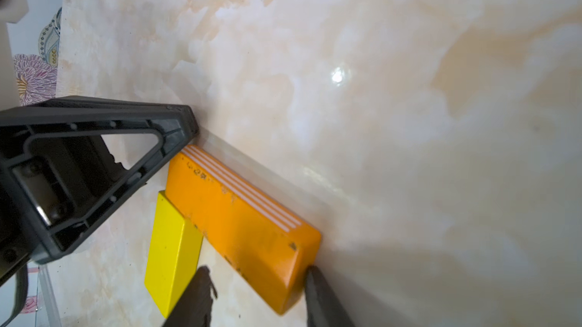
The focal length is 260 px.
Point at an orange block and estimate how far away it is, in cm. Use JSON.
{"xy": [259, 235], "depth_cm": 9.5}
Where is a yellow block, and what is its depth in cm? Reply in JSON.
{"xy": [177, 236], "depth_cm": 13.3}
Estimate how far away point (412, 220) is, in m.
0.075
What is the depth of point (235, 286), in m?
0.126
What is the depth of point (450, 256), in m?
0.069
